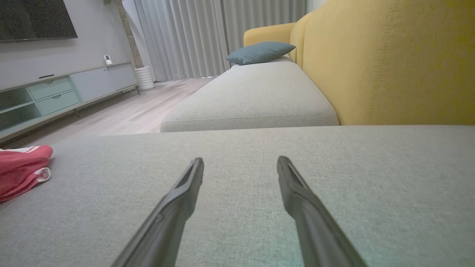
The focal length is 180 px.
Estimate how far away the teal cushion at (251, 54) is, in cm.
157.4
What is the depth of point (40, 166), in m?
0.28
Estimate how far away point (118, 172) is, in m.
0.25
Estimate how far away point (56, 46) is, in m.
2.05
